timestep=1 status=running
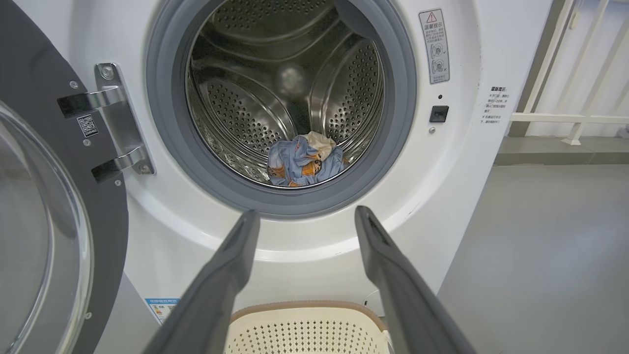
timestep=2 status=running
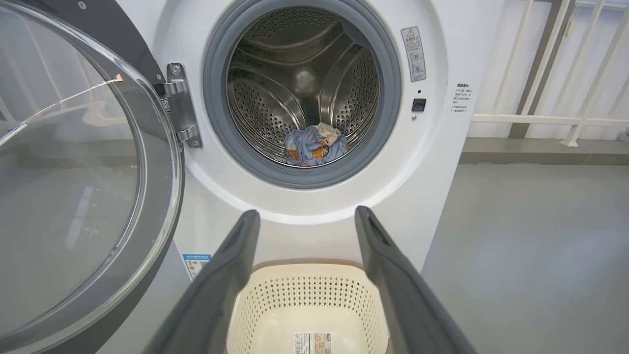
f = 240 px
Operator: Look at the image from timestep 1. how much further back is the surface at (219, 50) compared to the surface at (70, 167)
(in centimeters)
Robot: Close to 30.5 cm.
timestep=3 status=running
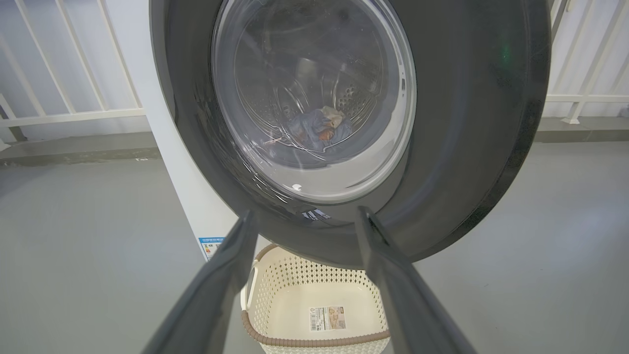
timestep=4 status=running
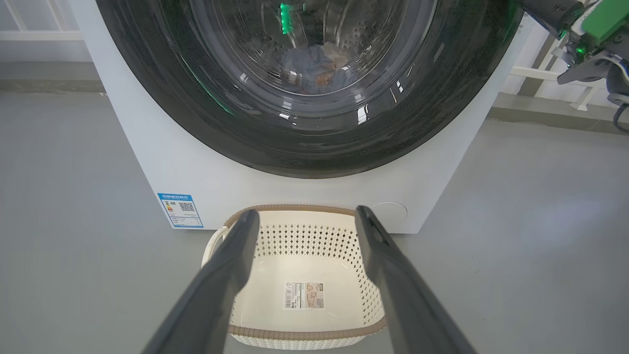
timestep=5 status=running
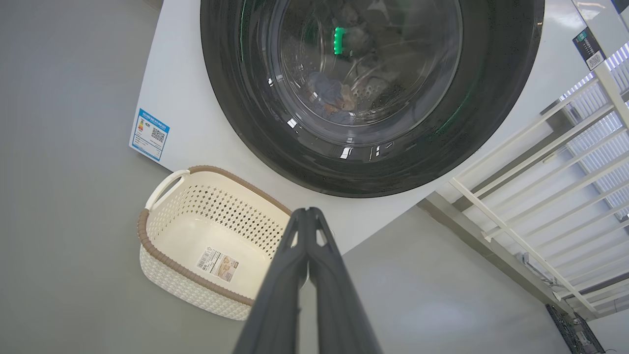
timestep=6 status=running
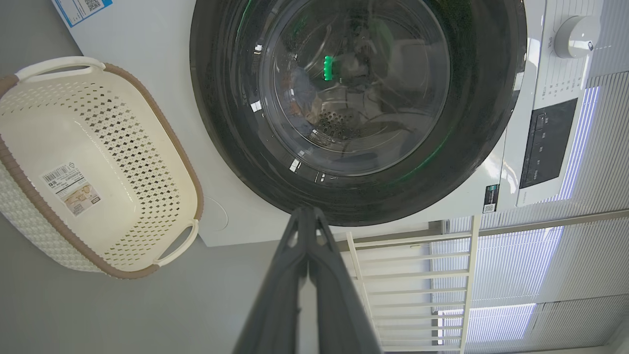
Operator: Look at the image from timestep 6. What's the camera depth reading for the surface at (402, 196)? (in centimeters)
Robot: 40.4 cm from the camera.
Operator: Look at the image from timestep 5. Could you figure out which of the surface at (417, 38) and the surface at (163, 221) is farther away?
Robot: The more distant is the surface at (163, 221).
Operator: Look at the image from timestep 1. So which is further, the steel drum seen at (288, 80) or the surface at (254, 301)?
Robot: I'd go with the steel drum seen at (288, 80).
